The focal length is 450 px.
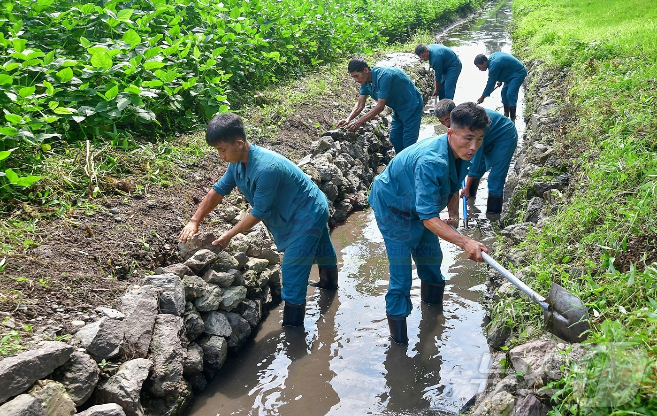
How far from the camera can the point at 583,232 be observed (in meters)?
3.39

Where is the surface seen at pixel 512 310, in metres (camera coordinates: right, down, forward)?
(1.31, 0.73, 3.21)

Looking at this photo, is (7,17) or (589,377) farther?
(7,17)

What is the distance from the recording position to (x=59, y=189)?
3.96m

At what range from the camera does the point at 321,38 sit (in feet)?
33.7

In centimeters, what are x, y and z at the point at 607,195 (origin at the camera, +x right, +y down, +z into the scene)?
(218, -10, 351)

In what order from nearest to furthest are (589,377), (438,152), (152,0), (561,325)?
(589,377) → (561,325) → (438,152) → (152,0)

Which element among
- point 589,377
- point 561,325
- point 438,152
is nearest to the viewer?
point 589,377

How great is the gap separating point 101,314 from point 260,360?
1.32 metres

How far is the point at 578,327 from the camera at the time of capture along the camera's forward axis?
98.7 inches

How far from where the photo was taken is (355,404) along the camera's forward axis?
3297 millimetres

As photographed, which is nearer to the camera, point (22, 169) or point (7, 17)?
point (22, 169)

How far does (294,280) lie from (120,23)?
437 cm

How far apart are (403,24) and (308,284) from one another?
13645 millimetres

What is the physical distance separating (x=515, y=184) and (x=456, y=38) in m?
15.3

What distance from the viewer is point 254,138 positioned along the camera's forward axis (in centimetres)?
608

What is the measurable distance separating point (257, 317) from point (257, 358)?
44 cm

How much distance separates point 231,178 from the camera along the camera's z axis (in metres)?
3.84

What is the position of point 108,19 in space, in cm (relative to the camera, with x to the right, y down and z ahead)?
(-272, -233, 555)

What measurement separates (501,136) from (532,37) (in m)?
10.7

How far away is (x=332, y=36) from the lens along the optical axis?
415 inches

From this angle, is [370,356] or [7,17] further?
[7,17]

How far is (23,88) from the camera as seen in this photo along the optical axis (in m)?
4.09
